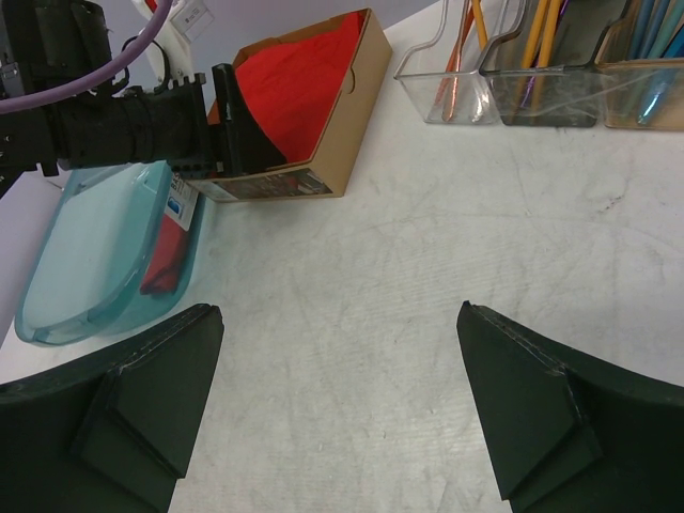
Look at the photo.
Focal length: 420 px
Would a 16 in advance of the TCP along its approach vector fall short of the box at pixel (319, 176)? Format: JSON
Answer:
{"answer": false}
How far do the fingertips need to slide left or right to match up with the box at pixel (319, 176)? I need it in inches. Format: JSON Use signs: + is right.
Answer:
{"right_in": -0.7}
